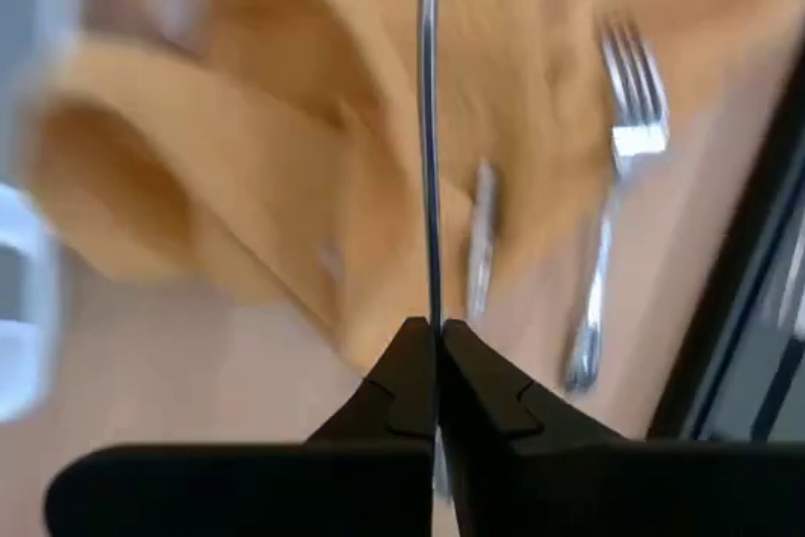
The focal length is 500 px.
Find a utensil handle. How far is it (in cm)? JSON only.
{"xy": [586, 348], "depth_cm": 26.3}
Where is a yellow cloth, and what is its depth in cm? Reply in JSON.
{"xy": [153, 159], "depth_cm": 16.6}
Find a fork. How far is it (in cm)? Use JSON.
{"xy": [640, 126], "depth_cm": 22.2}
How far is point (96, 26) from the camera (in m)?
0.19
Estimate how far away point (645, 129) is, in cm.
22.3
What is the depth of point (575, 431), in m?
0.06
